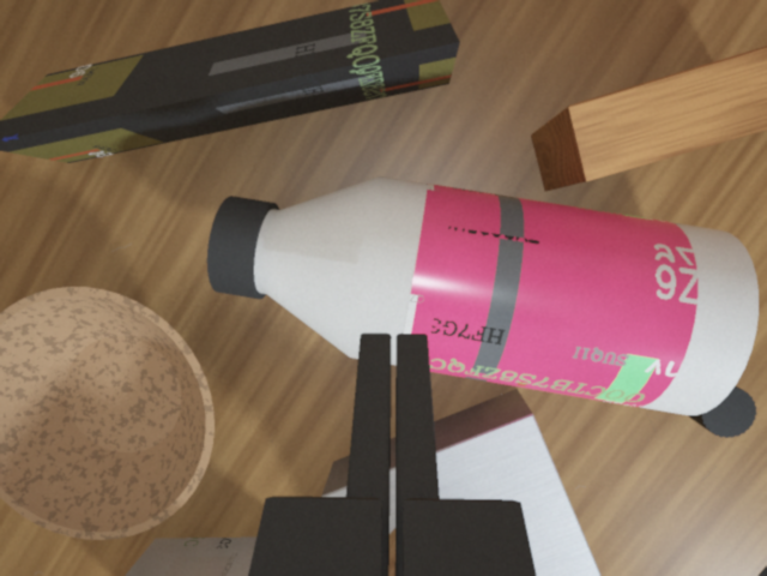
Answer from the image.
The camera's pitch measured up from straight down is 8 degrees.
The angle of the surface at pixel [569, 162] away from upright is 0 degrees.
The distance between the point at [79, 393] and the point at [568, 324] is 17.1 centimeters.
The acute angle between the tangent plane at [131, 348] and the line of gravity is 90 degrees.
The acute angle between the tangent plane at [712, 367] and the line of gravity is 71 degrees.
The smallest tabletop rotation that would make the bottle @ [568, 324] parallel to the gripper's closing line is 9 degrees.
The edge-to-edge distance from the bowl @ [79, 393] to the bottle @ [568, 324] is 1.9 centimeters.
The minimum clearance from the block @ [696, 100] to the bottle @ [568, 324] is 0.6 centimeters.
